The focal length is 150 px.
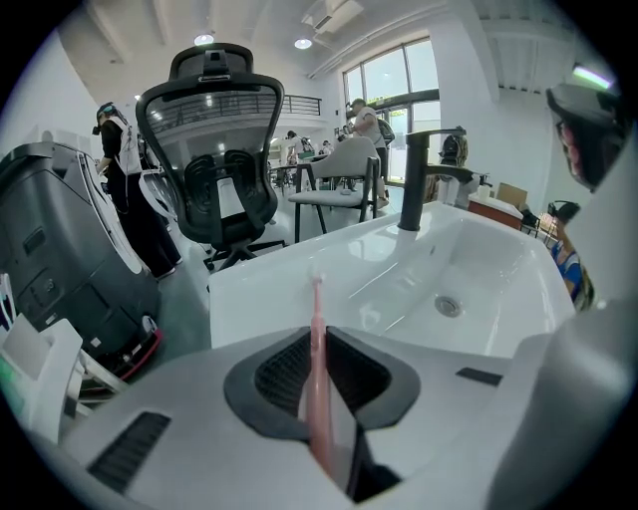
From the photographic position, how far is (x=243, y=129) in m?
0.43

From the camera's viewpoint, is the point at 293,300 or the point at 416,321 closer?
the point at 293,300

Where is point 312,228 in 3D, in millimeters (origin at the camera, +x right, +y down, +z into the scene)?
(-59, -268, 1550)

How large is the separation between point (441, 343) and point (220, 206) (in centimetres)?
75.9

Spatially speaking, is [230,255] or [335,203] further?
[230,255]

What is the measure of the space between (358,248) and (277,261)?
117 mm

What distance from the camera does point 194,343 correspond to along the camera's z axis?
53.7 centimetres

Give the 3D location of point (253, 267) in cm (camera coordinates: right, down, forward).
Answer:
(-8.2, 1.7, 18.3)

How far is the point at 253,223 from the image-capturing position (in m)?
0.64

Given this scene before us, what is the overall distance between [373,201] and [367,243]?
0.69m

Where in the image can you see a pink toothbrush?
[316, 310]

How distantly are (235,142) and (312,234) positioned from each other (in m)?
1.04

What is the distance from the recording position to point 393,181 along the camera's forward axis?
12.967 feet

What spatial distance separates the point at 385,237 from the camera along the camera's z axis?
0.806 ft

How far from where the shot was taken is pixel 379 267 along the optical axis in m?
0.19

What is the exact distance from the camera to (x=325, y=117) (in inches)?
170.41

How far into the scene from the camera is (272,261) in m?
0.19

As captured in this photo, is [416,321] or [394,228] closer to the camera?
[416,321]
